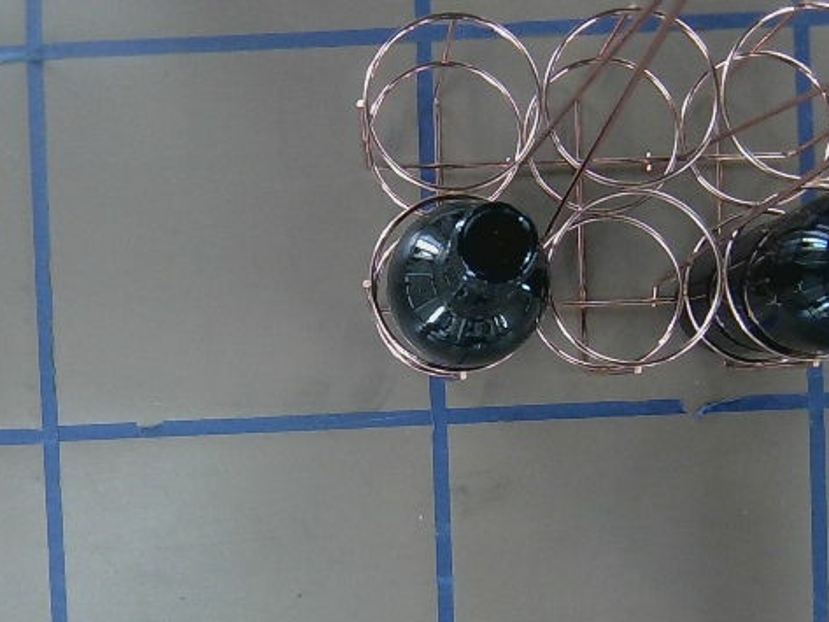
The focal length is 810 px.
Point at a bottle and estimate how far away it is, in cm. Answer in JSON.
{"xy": [467, 272], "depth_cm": 25.7}
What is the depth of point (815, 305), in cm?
34.8
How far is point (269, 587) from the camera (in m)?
0.514
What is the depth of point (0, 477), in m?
0.511
